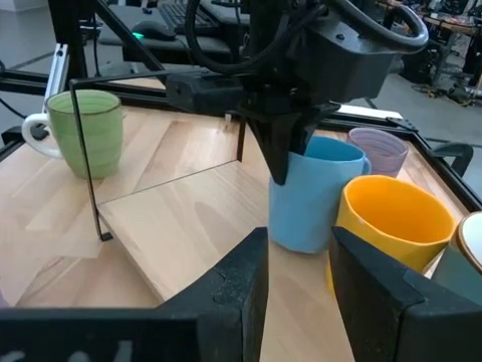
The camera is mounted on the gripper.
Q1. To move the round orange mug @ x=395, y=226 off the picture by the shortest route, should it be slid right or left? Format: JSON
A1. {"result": "right"}

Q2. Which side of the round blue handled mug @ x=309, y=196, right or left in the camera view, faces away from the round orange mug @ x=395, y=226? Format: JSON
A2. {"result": "left"}

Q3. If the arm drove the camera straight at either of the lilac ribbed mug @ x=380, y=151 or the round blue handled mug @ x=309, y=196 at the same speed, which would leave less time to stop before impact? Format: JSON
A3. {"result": "the round blue handled mug"}

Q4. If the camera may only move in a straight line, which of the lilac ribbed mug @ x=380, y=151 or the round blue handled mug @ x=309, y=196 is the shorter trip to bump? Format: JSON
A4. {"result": "the round blue handled mug"}

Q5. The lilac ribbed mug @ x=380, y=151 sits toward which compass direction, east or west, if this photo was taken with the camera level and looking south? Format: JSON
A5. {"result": "west"}

